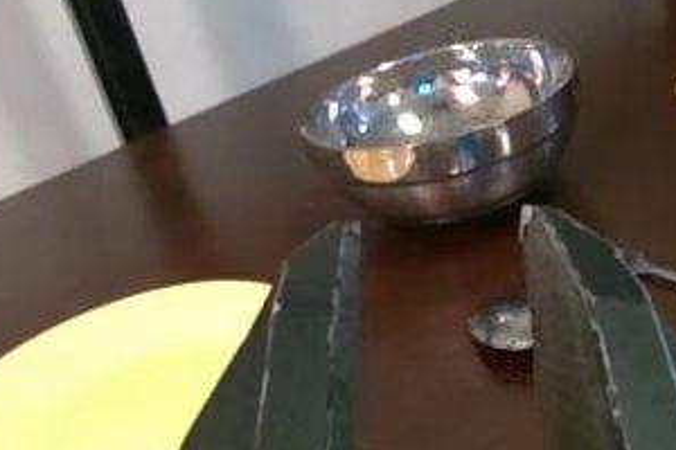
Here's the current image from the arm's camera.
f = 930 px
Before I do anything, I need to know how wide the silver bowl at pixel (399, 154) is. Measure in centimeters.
~13.8 centimeters
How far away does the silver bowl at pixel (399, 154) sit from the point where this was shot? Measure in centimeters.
~46.9 centimeters
